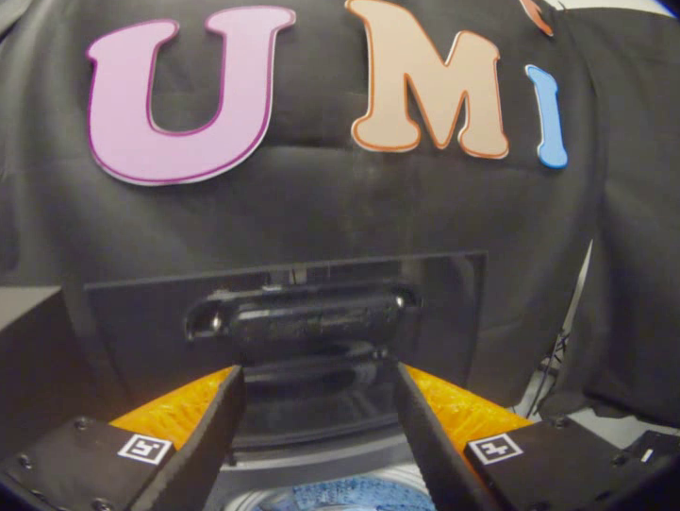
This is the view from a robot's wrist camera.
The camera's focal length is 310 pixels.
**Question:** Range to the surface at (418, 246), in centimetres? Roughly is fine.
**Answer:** 50 centimetres

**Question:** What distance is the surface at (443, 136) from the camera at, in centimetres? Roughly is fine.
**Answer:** 45 centimetres

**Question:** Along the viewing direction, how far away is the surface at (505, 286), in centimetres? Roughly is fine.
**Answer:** 59 centimetres

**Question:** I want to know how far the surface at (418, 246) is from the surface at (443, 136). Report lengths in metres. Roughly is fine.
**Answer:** 0.21 metres

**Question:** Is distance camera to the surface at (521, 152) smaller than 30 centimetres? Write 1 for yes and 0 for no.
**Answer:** 0

